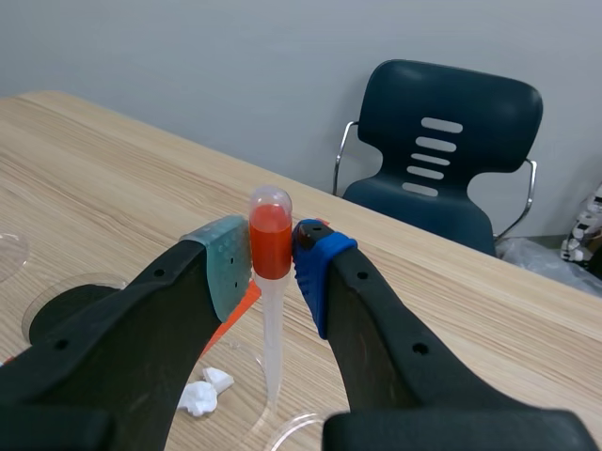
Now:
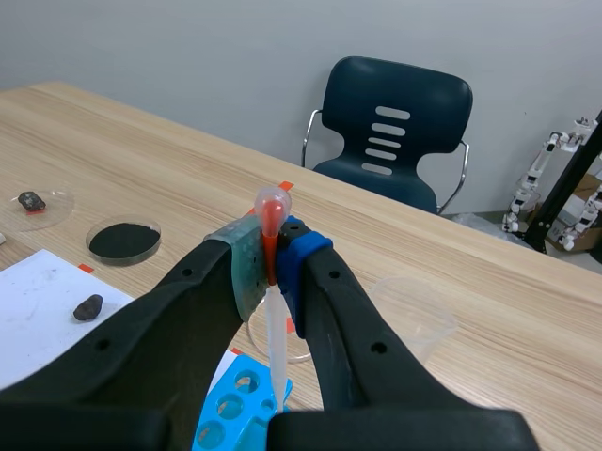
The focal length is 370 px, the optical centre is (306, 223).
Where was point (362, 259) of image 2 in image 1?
hidden
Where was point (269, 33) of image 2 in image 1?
[299, 34]
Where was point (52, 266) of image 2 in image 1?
out of view
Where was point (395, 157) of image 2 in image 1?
[442, 176]
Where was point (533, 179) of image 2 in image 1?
[600, 201]
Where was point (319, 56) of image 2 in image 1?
[355, 60]
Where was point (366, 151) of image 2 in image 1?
[408, 169]
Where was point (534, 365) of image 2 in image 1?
out of view
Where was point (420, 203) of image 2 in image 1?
[471, 230]
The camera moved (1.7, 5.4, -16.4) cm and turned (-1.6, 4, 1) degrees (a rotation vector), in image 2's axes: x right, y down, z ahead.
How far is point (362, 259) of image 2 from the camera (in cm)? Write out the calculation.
In image 1: hidden, so can't triangulate
Depth ≈ 51.4 cm
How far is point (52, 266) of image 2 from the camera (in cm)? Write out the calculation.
In image 1: out of view, so can't triangulate
Depth ≈ 43.0 cm
